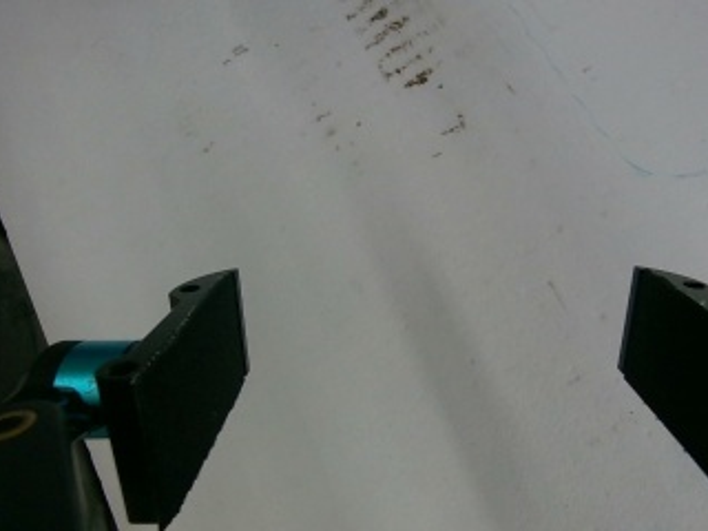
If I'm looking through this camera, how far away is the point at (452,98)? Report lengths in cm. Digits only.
24.7
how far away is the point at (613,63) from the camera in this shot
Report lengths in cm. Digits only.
23.6
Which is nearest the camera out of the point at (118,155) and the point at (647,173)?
point at (647,173)
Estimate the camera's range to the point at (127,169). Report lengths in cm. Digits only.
27.4
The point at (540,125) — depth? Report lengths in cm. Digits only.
23.7
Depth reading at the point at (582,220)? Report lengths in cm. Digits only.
22.5
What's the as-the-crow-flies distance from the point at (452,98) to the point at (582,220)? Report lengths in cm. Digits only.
9.1
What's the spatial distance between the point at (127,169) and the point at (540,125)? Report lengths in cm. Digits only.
22.4
